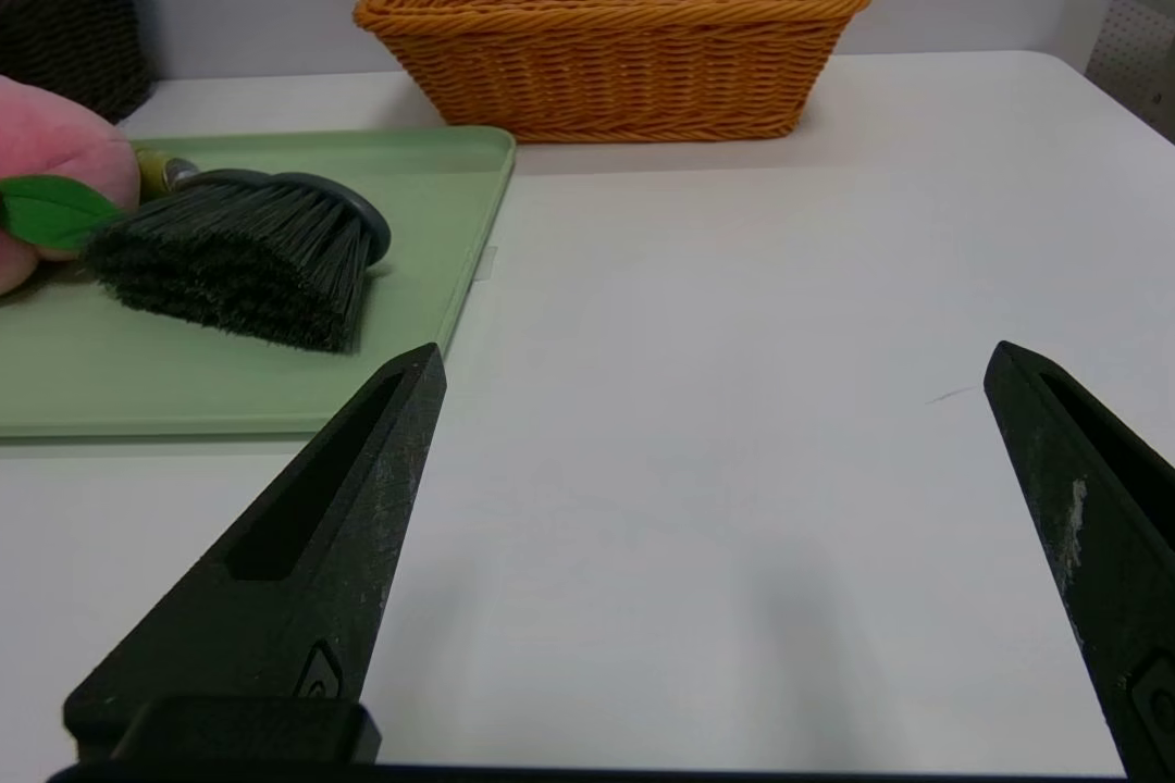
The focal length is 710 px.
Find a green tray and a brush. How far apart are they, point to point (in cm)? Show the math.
Green tray: pixel (73, 365), depth ≈ 29.9 cm
Brush: pixel (237, 257), depth ≈ 27.6 cm
Offset across the image ≈ 9.4 cm
Depth offset = 29.9 − 27.6 = 2.3 cm
Total distance = √(offset across the image² + depth offset²) = √(9.4² + 2.3²) = 9.7 cm
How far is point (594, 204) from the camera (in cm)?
39.0
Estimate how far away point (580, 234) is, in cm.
36.9
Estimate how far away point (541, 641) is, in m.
0.201
